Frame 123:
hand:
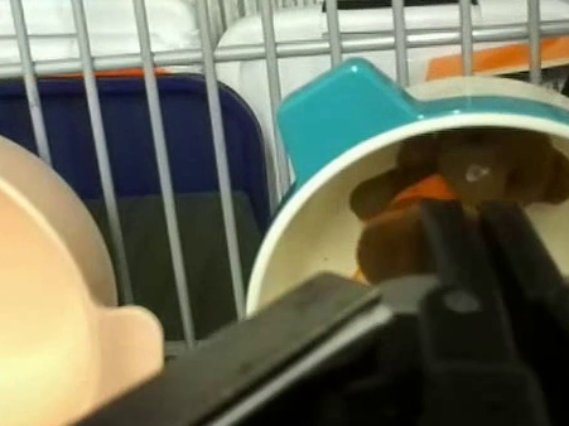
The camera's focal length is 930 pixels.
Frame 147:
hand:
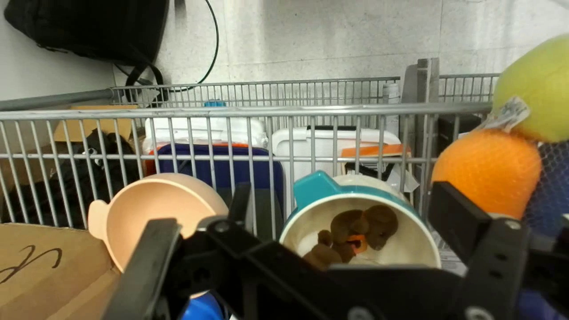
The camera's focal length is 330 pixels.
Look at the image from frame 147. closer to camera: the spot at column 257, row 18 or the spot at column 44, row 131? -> spot at column 44, row 131
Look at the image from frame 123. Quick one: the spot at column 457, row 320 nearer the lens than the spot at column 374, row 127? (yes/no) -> yes
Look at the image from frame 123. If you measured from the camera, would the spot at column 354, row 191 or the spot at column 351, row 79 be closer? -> spot at column 351, row 79
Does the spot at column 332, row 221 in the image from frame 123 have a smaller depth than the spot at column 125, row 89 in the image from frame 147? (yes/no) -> yes
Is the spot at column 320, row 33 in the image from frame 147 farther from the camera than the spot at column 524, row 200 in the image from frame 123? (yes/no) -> yes
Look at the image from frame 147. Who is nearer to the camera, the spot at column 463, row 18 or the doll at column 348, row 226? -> doll at column 348, row 226
